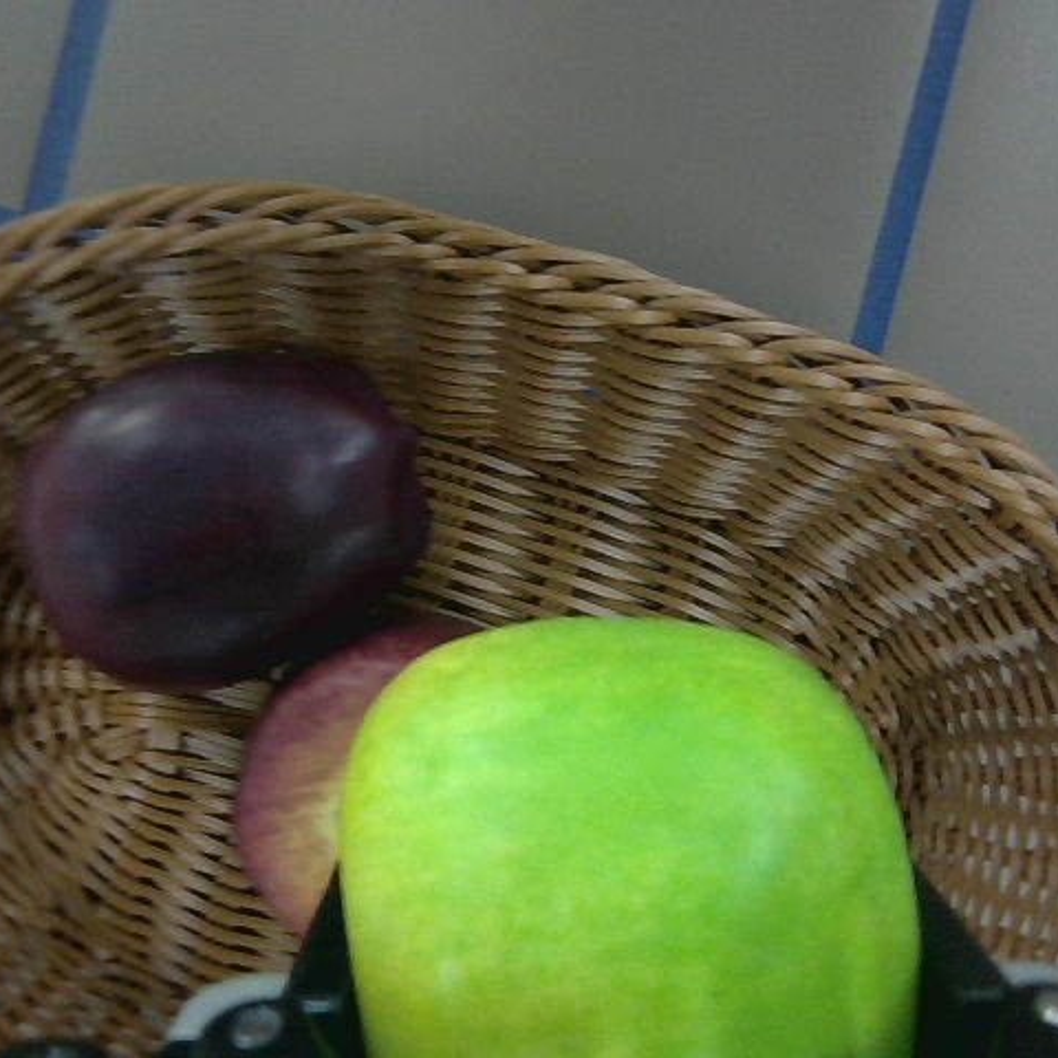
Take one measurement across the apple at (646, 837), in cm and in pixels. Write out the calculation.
Actual size ≈ 7.2 cm
Opposite edges: (340, 837), (902, 837)
Size in pixels = 902 - 340 = 562 px
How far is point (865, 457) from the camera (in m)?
0.249
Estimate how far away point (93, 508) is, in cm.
20.7
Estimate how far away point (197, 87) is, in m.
0.282
